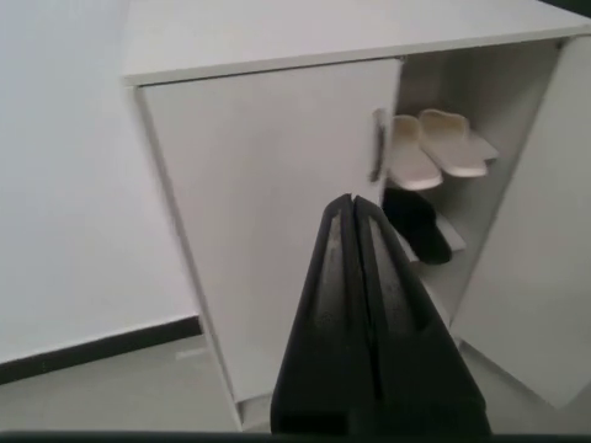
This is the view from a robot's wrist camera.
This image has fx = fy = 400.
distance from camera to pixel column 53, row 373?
about 86.6cm
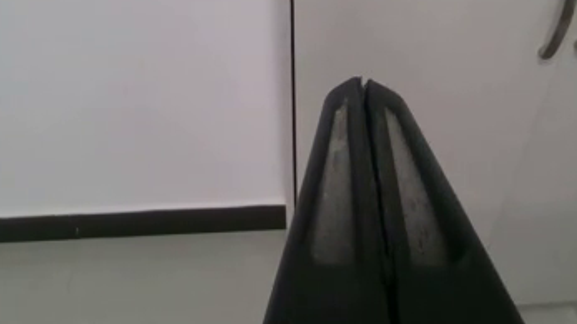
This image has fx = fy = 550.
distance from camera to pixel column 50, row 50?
about 70.0cm
